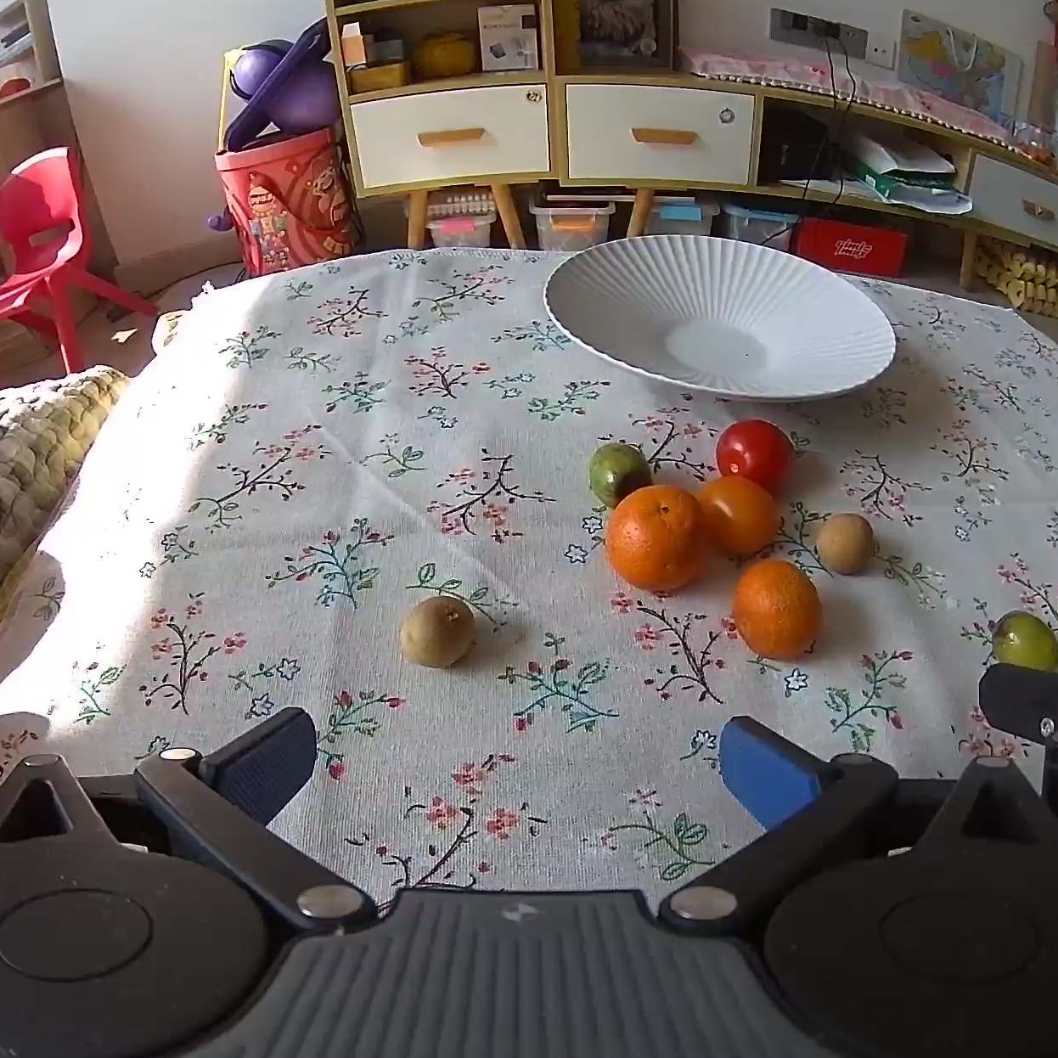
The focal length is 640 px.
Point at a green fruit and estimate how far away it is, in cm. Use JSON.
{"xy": [619, 474], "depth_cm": 26.0}
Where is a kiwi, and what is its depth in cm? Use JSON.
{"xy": [846, 544], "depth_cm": 23.3}
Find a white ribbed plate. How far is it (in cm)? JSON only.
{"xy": [606, 289], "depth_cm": 36.8}
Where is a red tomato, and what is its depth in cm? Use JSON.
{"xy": [755, 455], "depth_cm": 26.3}
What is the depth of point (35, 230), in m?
0.940
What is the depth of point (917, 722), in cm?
19.7
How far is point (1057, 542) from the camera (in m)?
0.253
